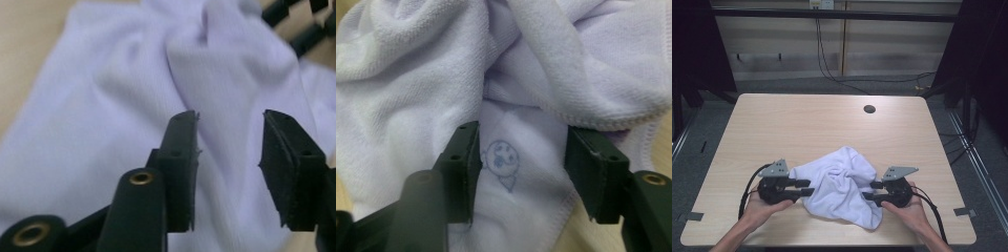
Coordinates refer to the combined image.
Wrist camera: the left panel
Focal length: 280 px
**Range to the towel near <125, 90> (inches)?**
Somewhere near 7.7in.

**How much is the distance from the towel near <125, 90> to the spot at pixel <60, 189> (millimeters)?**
Around 73mm.

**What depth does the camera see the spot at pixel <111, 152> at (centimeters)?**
Estimated at 17.7cm.

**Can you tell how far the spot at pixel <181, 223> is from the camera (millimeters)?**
I'd estimate 77mm.

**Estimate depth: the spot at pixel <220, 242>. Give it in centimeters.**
Looks like 15.7cm.

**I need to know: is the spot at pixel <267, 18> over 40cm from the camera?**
No

